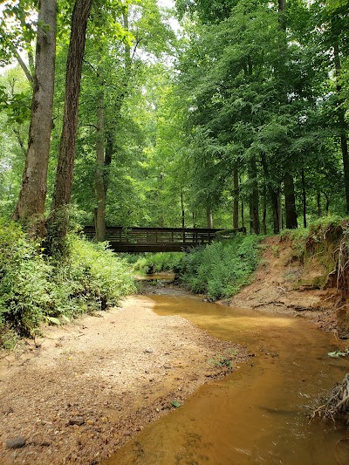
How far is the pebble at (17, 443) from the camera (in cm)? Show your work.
Endpoints: (5, 445), (26, 440)
Real size ~ 17.0 cm
Apparent size = sqrt((26 - 5)**2 + (445 - 440)**2) = 22 px
Focal length ~ 290 px
Distance from the camera = focal length * real size / apparent size = 290 * 17.0 / 22 = 224.1 cm
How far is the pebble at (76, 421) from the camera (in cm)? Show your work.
Endpoints: (68, 421), (84, 421)
Real size ~ 15.0 cm
Apparent size = 84 - 68 = 16 px
Distance from the camera = focal length * real size / apparent size = 290 * 15.0 / 16 = 271.9 cm
